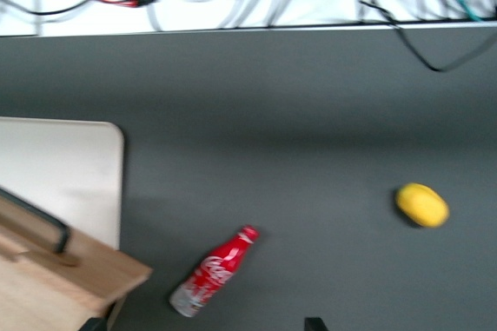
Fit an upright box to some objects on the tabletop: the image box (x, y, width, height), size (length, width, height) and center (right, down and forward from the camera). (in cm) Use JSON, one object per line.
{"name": "yellow lemon", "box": [395, 182, 54, 46], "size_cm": [8.3, 5.3, 4.4], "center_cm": [28.0, 6.6, 56.8]}
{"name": "red coca-cola bottle", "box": [169, 226, 90, 91], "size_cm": [18.9, 5.3, 5.0], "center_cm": [-5.5, 17.7, 56.3]}

